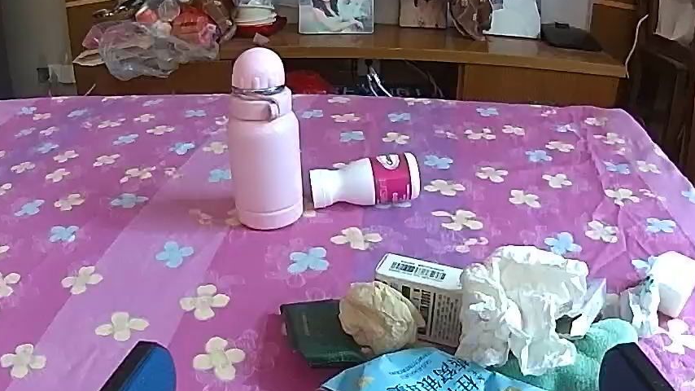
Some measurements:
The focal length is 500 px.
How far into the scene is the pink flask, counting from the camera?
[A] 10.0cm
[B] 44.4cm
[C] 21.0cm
B
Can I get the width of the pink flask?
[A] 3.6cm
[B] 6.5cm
B
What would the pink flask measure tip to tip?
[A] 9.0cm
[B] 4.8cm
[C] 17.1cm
C
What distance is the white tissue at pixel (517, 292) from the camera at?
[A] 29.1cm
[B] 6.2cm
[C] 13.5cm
A
